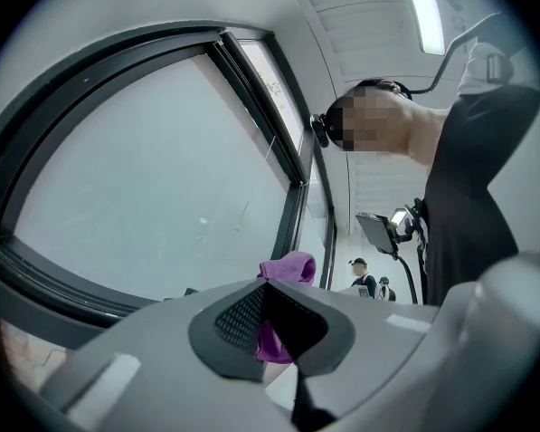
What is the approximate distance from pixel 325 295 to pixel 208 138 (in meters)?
0.475

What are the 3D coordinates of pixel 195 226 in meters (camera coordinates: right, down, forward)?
(-0.207, 0.031, 0.353)

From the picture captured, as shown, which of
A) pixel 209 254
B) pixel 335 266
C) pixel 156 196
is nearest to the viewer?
pixel 156 196

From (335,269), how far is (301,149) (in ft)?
9.245

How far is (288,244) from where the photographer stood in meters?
0.716

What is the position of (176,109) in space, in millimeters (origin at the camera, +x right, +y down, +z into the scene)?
(-253, -292, 269)

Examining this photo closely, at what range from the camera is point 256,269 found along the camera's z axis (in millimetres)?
593

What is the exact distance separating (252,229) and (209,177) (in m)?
0.276

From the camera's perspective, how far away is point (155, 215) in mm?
259

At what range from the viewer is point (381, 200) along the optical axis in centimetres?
214.0

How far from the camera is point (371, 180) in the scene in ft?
6.141

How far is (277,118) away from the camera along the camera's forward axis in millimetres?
514

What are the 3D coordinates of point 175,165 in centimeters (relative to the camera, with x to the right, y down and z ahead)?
(-24.2, -13.0, 29.4)

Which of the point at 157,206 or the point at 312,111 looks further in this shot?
the point at 312,111

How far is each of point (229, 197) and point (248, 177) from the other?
13.7 centimetres

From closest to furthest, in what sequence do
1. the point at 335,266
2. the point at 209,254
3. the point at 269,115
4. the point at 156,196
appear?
the point at 156,196
the point at 209,254
the point at 269,115
the point at 335,266

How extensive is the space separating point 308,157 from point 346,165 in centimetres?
99.8

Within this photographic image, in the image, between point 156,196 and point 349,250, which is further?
point 349,250

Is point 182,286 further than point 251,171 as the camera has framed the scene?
No

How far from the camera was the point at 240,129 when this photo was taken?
1.582ft

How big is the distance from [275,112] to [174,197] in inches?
20.19

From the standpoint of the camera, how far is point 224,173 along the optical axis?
1.434ft

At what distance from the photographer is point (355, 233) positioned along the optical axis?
3.138 metres
